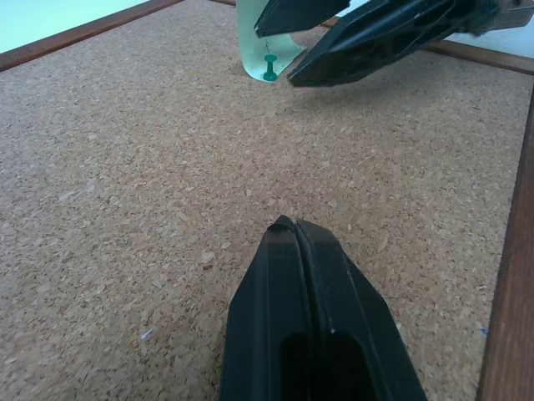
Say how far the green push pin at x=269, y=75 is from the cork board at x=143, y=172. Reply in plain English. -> 3.6 inches or so.
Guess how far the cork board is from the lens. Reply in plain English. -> The depth is 5.1 inches.
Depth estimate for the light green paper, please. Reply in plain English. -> Somewhere near 7.1 inches.
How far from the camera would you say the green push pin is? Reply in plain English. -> I'd say 7.1 inches.
